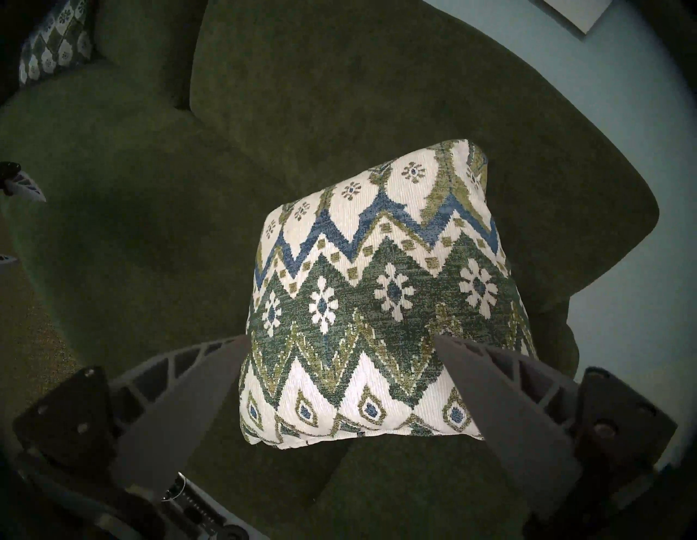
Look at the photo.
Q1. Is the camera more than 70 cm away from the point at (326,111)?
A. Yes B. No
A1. B.

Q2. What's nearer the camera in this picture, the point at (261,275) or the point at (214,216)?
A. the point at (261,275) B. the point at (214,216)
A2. A.

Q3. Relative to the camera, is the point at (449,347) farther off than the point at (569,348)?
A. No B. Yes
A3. A.

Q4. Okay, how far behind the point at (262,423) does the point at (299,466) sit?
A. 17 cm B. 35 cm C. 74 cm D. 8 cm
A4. D.

